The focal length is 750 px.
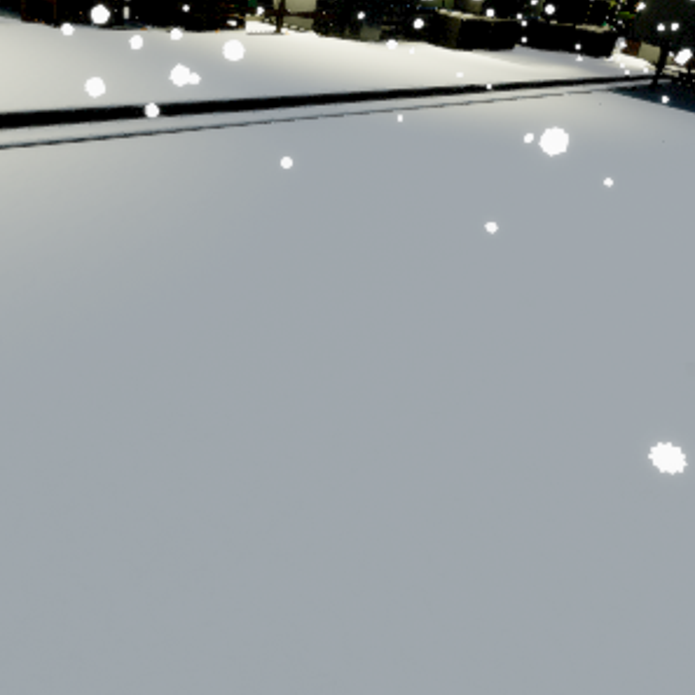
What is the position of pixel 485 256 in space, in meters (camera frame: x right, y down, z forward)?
(1.27, -0.90, 7.28)

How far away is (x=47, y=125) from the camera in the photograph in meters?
7.87

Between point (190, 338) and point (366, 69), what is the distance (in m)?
11.8

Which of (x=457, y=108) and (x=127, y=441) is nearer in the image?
(x=127, y=441)

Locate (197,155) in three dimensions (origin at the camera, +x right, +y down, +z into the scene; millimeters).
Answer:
(-1738, -2223, 8285)

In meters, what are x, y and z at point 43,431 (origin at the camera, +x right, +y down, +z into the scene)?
(-1.53, 0.41, 3.64)

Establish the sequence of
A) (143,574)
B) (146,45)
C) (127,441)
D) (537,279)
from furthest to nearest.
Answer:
(146,45)
(537,279)
(127,441)
(143,574)

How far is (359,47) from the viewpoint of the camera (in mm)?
17875

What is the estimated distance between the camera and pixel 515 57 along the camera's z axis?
22616mm

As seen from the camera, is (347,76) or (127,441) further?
(347,76)

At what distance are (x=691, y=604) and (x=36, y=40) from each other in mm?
11626

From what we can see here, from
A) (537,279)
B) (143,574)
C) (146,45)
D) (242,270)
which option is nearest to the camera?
(143,574)

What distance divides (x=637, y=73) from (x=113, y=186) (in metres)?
22.0

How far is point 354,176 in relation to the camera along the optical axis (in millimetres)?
8800

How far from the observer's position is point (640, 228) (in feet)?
30.3

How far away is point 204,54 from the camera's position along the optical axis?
42.3 ft

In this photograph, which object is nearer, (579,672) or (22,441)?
(579,672)

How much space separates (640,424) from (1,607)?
3.90m

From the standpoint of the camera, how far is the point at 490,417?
4.74 meters

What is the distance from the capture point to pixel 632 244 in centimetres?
858

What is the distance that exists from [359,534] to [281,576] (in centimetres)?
47

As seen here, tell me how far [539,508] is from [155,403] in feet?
6.78

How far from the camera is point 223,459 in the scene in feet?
12.4
